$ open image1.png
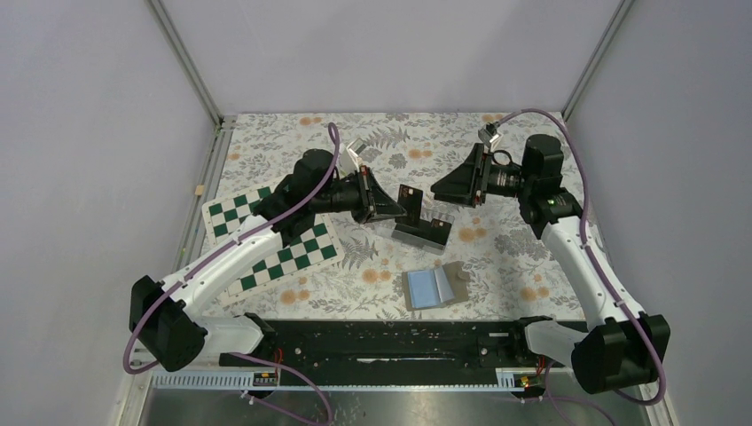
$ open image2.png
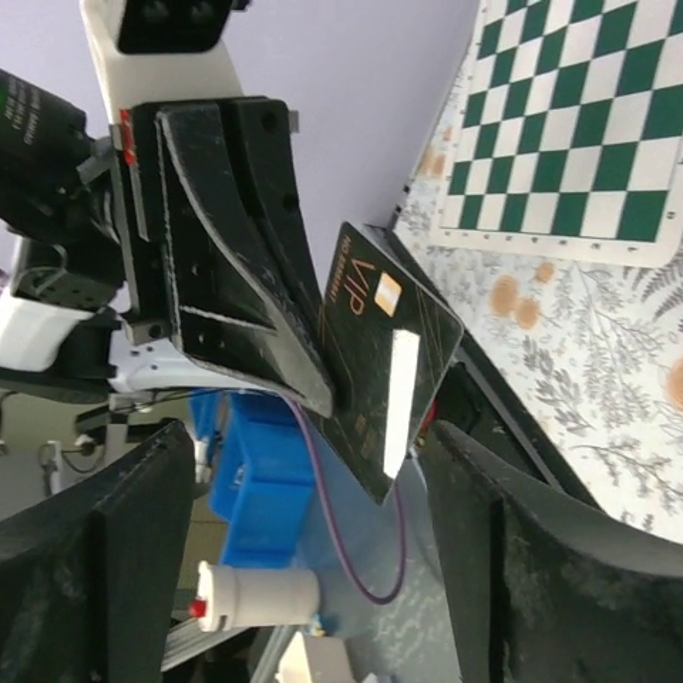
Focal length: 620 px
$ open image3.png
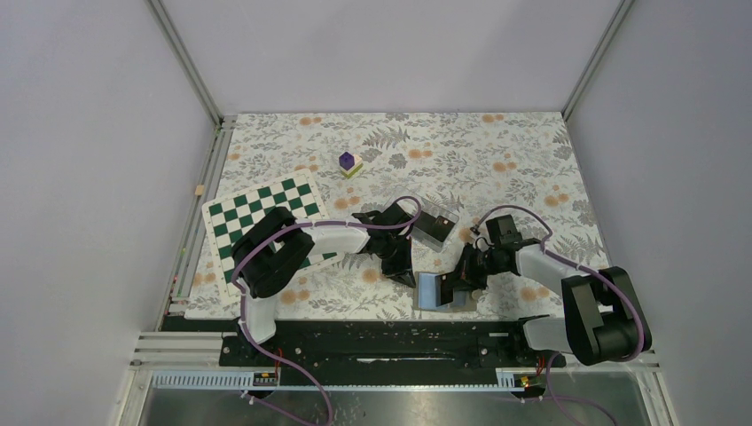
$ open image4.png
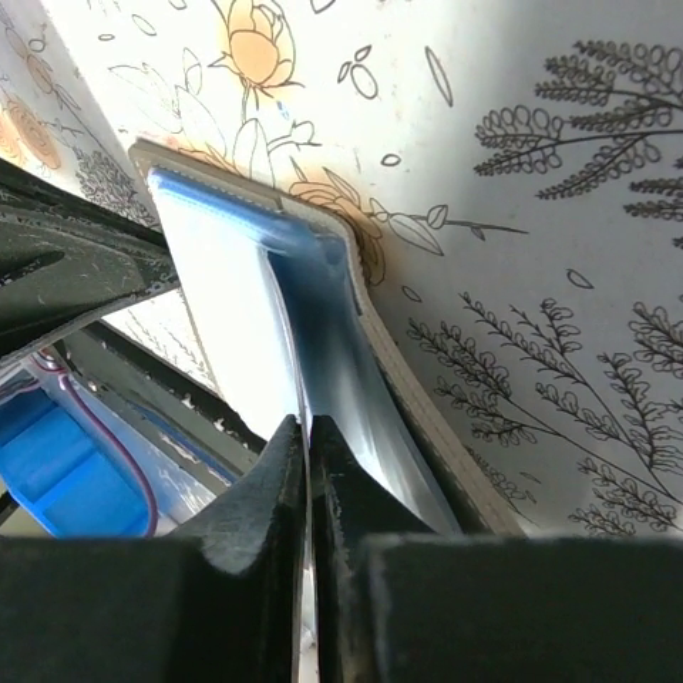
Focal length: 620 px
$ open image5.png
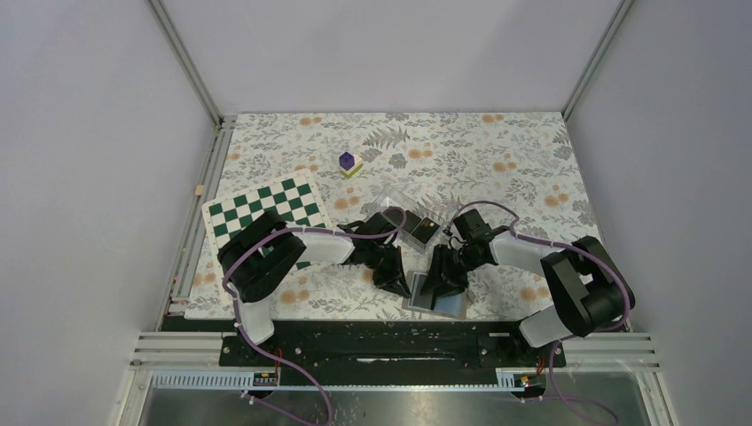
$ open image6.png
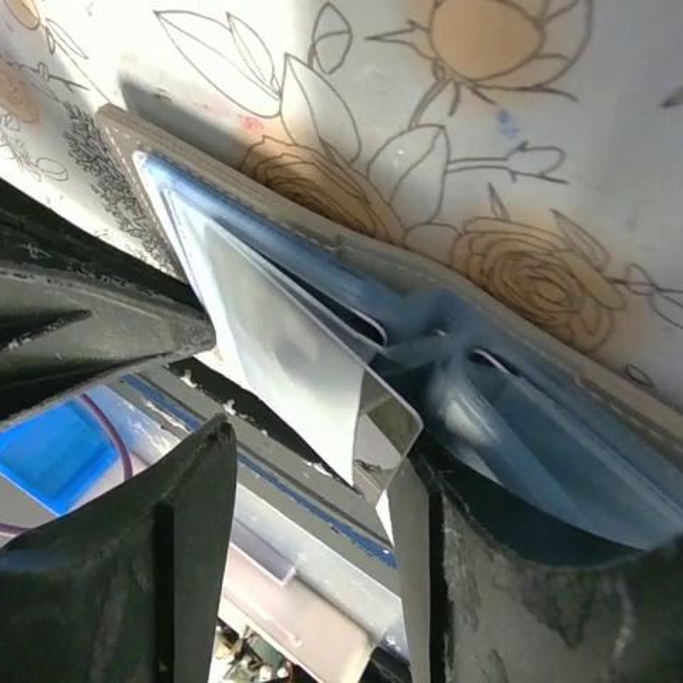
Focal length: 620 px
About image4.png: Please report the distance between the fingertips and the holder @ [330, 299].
3.3cm
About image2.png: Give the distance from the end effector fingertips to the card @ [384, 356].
4.7cm
